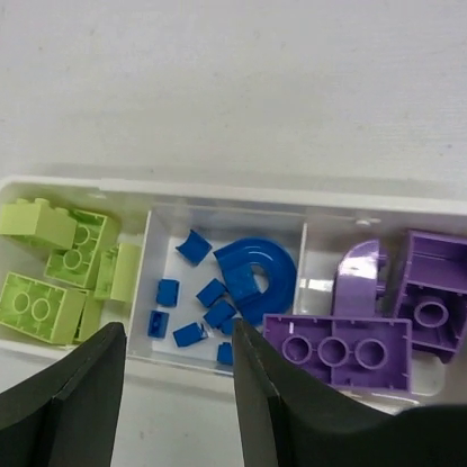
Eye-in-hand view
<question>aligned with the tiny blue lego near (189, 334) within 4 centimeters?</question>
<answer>no</answer>
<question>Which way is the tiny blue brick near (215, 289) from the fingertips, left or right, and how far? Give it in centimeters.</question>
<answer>1.8 centimeters to the right or so.</answer>
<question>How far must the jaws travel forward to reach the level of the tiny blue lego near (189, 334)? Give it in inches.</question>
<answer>Looks like 2.2 inches.</answer>
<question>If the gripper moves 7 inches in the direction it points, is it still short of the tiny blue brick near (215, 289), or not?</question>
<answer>no</answer>
